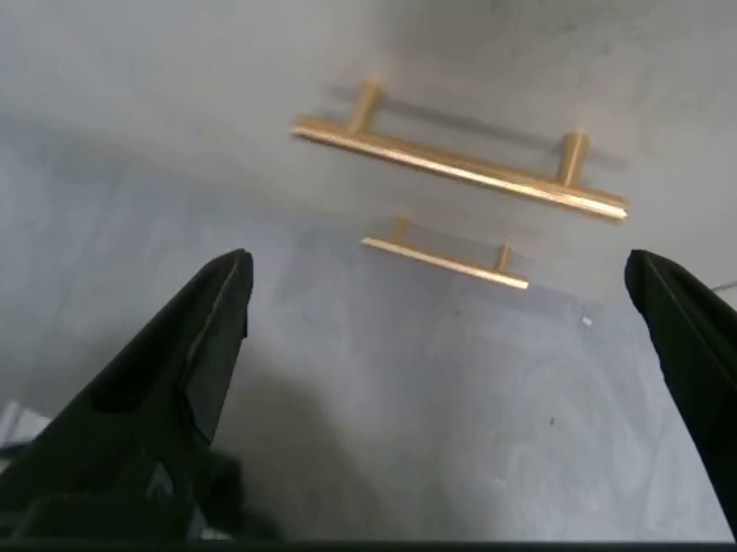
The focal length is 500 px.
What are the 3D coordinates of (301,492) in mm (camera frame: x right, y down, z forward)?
(-78, 260, 608)

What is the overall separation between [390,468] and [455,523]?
0.309 ft

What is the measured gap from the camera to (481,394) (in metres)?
0.58

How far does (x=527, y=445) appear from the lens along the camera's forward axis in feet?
1.83

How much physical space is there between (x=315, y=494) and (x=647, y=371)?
0.41 metres

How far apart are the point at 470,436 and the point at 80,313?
51.9 cm

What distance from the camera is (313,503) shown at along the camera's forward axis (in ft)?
1.98

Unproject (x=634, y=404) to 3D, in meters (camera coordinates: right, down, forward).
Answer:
(0.303, 0.146, 0.547)

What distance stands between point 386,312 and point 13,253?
0.51 metres

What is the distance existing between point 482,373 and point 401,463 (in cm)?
14.2

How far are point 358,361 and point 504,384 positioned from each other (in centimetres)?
17.5

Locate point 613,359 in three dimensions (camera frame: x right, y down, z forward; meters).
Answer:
(0.284, 0.097, 0.560)

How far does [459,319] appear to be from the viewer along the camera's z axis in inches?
23.51

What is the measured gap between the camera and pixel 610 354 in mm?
562

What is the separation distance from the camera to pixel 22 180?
719 mm

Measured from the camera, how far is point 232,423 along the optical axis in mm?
629

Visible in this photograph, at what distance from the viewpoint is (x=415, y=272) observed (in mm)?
614

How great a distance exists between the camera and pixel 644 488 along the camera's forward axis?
0.52 metres
